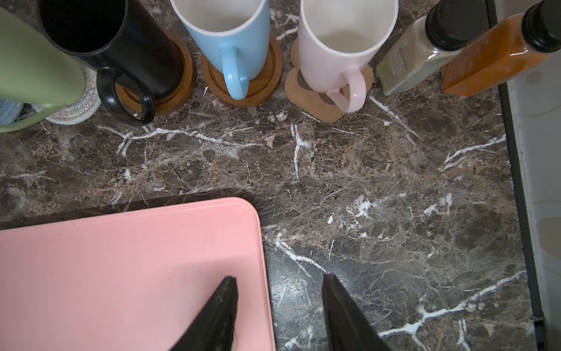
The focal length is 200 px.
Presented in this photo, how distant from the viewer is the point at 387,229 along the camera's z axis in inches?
10.39

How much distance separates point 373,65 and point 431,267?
0.876 ft

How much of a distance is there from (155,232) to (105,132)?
14.6 cm

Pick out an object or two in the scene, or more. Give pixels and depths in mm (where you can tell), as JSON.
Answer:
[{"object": "paw coaster", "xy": [322, 103], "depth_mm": 263}, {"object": "pink cup", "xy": [342, 46]}]

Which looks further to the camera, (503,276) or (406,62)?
(503,276)

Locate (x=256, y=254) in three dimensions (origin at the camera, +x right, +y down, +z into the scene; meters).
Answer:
(-0.031, 0.098, 0.260)

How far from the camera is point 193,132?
269 mm

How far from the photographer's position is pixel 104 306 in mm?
259

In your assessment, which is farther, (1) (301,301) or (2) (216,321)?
(1) (301,301)

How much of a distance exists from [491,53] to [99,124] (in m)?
0.47

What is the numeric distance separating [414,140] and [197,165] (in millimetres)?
297

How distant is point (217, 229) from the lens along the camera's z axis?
26.1cm

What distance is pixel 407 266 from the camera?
0.26m

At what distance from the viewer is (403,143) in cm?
26.8

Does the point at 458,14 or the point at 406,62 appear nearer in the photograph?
the point at 458,14

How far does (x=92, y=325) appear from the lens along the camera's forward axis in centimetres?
25.8

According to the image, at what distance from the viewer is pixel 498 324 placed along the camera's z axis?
10.21 inches

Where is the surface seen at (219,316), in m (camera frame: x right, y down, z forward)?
(-0.021, 0.047, 0.070)
